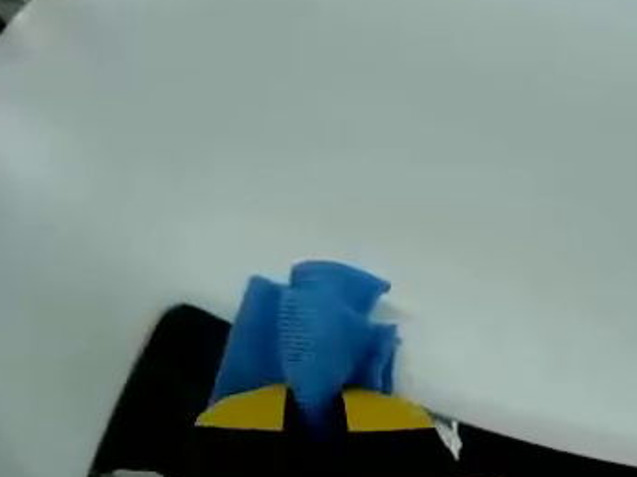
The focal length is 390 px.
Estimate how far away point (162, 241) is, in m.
0.182
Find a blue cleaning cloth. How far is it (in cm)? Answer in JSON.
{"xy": [303, 334], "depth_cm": 11.0}
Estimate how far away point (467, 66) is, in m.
0.181
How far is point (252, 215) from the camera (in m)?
0.175
